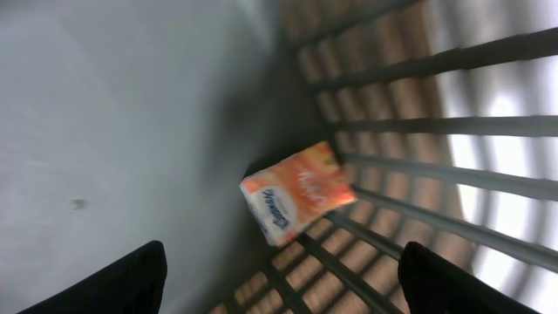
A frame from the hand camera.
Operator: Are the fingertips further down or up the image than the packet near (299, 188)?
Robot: Down.
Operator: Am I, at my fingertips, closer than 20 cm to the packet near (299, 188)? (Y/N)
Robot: Y.
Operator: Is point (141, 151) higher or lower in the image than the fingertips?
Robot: Higher.
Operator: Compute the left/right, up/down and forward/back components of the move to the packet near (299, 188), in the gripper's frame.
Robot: Right: 1.4 cm, down: 3.6 cm, forward: 10.0 cm.
